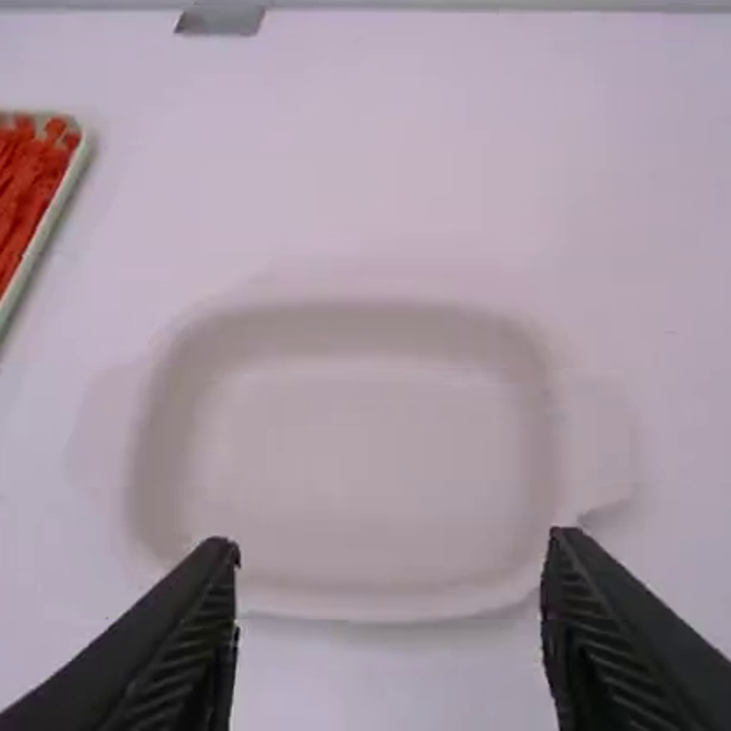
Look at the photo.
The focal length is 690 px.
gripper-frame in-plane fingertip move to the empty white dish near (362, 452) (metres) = left by 0.015, down by 0.124
